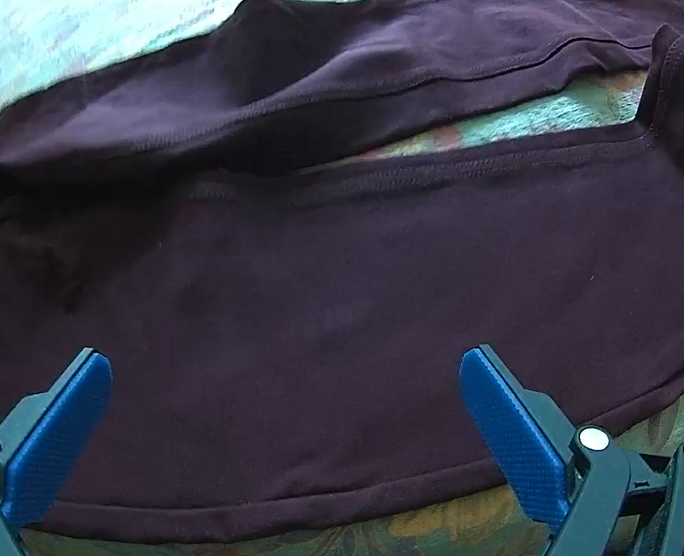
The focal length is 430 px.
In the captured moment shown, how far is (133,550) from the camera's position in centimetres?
15.5

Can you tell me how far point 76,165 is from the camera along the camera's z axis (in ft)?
0.747

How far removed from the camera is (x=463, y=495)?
6.01 inches

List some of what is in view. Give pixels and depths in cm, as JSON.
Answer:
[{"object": "pants", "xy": [355, 282], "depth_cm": 20.3}]

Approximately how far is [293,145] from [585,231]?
0.564 feet

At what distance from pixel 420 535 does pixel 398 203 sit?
160mm

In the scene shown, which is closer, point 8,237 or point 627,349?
point 627,349

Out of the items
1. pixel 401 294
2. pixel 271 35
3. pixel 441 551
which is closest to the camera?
pixel 441 551

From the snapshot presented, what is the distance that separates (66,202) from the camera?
241 mm

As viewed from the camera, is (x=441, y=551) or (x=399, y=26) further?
(x=399, y=26)

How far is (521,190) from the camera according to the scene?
0.688 ft

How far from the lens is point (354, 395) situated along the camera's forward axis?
179 millimetres

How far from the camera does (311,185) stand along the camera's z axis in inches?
9.08

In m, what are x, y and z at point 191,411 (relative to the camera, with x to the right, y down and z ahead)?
(-0.069, 0.065, 0.184)

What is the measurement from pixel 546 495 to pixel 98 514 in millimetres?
198

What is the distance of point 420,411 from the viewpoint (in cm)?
17.1

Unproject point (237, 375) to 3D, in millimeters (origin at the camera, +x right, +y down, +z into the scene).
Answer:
(-47, 46, 190)

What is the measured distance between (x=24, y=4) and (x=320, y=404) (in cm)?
100.4
